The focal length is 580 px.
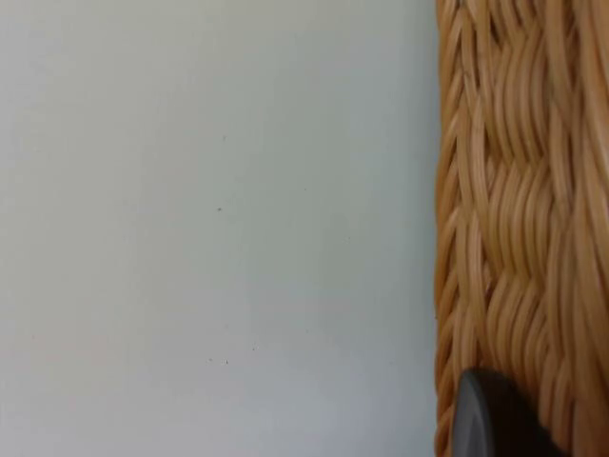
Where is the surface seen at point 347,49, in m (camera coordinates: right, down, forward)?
(0.017, -0.082, 0.254)

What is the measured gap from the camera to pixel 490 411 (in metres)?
0.09

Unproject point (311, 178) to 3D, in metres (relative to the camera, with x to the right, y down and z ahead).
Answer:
(0.001, -0.026, 0.245)

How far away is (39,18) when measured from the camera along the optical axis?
19.5cm

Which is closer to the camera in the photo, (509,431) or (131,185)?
(509,431)

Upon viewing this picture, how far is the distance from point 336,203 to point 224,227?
0.05 metres

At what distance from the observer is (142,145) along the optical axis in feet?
0.69

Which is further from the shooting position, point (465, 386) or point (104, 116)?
point (104, 116)

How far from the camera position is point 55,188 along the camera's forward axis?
0.20 metres

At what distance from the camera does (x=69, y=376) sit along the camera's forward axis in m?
0.20

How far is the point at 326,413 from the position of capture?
24.9 centimetres

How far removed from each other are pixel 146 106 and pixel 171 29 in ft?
0.10

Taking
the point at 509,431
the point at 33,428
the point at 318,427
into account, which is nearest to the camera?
the point at 509,431

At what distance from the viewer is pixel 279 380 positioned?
237 mm

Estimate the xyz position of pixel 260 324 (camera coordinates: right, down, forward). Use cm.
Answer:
(-1.9, 3.4, 23.3)

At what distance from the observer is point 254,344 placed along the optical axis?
0.23 meters

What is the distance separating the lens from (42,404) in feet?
0.64

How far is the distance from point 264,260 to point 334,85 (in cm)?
8.2

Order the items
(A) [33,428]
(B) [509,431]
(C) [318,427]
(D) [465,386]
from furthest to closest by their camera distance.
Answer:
(C) [318,427] → (A) [33,428] → (D) [465,386] → (B) [509,431]

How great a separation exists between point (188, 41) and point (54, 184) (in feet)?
0.24

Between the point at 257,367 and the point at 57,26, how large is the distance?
143mm

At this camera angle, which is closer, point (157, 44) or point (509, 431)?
point (509, 431)

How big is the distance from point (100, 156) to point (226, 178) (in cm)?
4.7
